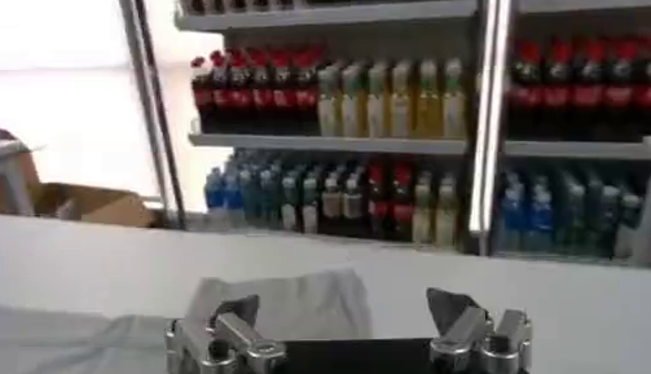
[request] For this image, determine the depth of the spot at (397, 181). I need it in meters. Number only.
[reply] 1.293
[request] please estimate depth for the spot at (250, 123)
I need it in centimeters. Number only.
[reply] 140.1
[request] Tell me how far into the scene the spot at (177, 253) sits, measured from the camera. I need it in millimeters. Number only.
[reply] 549
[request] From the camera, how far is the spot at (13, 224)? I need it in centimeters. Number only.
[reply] 67.3
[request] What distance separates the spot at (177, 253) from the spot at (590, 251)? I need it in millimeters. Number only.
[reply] 1132
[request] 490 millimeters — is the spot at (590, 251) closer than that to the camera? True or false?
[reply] false
